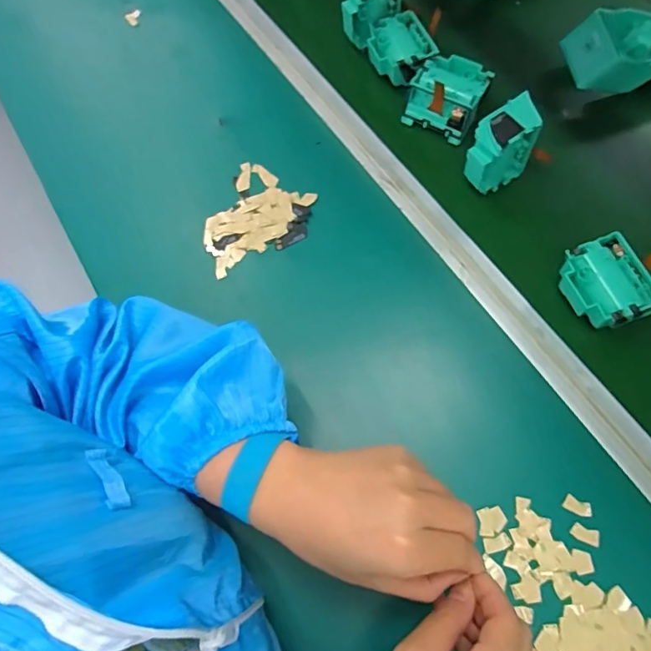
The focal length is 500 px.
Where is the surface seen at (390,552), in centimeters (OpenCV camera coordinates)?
(3.5, 12.1, 26.9)

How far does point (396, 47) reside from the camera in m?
0.547

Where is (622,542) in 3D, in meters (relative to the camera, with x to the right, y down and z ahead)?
(0.226, 0.164, 0.373)

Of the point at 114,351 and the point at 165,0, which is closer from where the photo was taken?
the point at 114,351

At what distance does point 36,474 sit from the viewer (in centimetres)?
25.9

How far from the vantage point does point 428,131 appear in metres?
0.539

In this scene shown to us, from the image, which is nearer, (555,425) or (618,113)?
(555,425)

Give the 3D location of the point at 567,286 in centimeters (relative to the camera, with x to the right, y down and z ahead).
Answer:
(21.6, -3.5, 43.2)

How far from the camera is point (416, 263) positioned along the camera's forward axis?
1.566 feet

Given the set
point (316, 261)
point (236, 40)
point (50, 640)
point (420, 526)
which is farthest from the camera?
point (236, 40)

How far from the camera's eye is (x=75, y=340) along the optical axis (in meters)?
0.340

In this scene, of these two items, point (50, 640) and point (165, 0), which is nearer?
point (50, 640)

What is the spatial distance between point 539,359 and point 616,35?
393 millimetres

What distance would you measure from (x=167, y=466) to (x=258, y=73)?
1.531 feet

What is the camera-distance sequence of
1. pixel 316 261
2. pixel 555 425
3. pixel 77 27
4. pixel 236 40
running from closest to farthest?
pixel 555 425
pixel 316 261
pixel 236 40
pixel 77 27

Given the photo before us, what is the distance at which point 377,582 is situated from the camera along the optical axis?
29.5cm

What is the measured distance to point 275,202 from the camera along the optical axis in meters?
0.519

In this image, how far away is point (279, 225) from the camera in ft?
1.663

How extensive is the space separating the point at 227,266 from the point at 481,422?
28.2cm

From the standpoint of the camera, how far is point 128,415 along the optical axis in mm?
343

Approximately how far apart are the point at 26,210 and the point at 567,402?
2197mm

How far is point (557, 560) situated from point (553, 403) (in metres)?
0.122

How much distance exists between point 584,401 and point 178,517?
1.085ft
